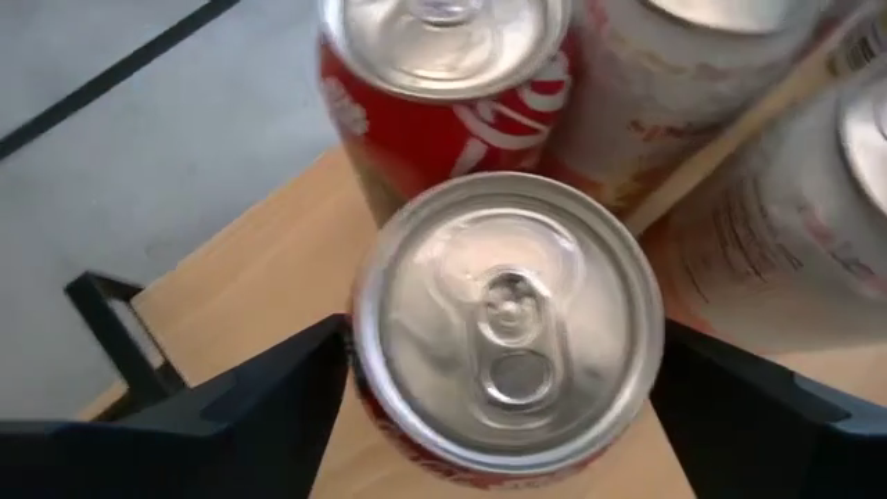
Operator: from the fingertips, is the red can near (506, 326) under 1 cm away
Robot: no
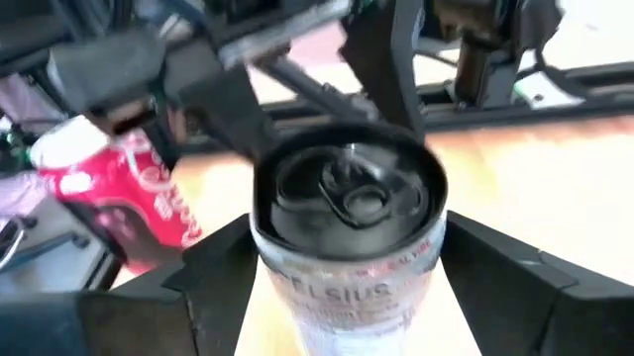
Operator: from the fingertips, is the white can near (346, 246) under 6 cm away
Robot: yes
